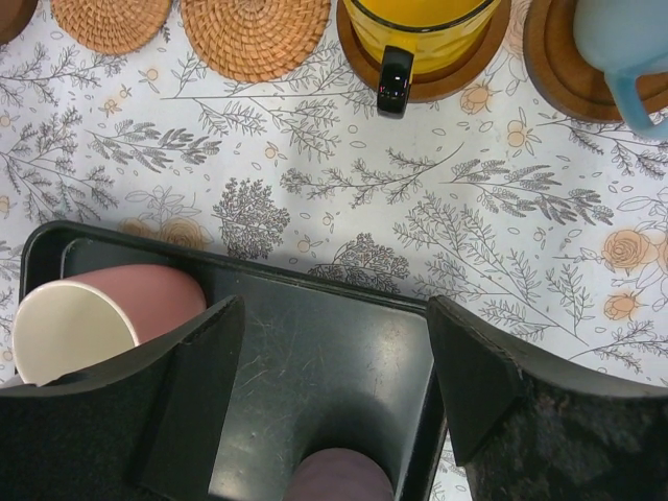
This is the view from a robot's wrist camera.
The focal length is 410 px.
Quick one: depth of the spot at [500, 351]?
0.091 metres
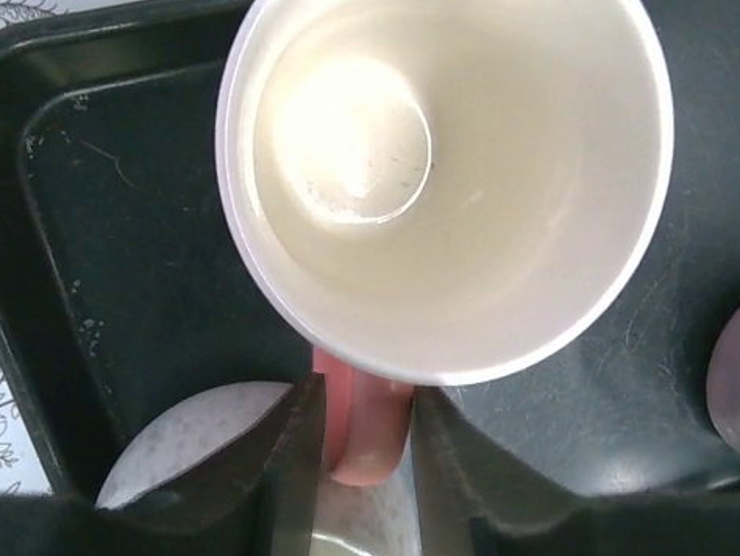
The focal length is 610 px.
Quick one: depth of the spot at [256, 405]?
0.166 metres
